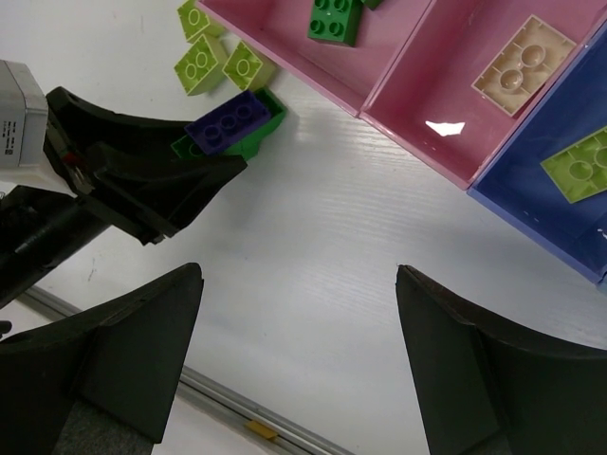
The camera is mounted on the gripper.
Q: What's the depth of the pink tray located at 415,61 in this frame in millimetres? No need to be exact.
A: Approximately 221 millimetres.
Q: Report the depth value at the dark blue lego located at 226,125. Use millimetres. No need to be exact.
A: About 304 millimetres.
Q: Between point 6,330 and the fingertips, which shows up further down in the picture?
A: In the picture, point 6,330 appears further down.
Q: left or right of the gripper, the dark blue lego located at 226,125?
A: Left, that's it.
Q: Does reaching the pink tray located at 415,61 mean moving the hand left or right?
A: I'm going with right.
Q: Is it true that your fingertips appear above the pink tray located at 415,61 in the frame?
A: No.
